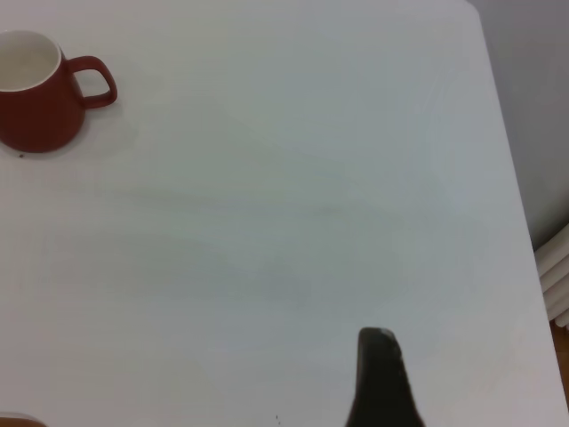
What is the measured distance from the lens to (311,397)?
45.0 centimetres

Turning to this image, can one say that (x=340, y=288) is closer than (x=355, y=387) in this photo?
No

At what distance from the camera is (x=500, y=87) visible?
834 millimetres

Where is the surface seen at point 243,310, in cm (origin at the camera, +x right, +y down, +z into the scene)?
(-3.3, 8.2, 48.2)

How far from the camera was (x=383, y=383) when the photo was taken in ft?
0.325

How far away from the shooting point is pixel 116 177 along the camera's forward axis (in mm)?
539

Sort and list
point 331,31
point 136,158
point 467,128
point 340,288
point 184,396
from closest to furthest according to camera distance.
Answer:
point 184,396, point 340,288, point 136,158, point 467,128, point 331,31

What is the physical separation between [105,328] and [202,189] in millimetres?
162

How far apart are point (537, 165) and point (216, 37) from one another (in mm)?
666

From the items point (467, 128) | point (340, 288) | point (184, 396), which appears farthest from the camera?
point (467, 128)

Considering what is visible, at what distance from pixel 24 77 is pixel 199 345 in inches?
12.06

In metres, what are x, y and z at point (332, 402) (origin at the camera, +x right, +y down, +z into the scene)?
(0.043, 0.153, 0.449)

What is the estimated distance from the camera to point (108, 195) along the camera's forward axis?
52.8 centimetres

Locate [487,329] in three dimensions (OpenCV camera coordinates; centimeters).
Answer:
(18.9, 10.1, 49.5)

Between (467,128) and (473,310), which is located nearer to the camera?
(473,310)

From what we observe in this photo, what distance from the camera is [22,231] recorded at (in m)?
0.500

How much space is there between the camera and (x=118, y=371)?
0.446 m

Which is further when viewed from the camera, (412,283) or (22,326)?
(412,283)

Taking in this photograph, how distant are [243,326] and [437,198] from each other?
24.4cm

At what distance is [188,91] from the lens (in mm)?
603

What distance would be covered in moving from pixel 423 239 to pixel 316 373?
0.569 ft

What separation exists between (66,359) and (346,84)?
41.4 centimetres

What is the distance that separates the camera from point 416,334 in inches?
19.11
